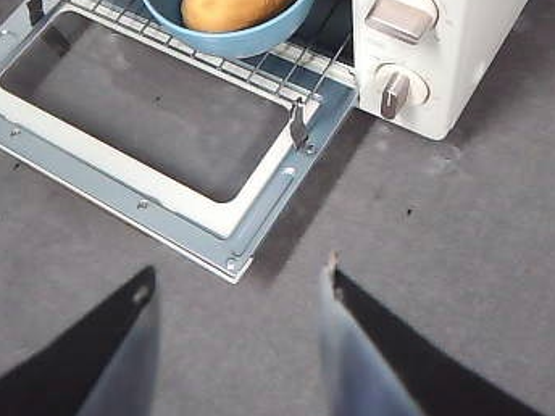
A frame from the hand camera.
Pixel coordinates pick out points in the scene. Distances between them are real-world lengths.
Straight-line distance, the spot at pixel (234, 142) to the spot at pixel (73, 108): 14.1 cm.
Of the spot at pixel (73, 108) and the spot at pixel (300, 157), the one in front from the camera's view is the spot at pixel (300, 157).
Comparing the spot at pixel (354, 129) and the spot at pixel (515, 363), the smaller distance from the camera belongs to the spot at pixel (515, 363).
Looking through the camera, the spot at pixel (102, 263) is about 52.0 cm away.
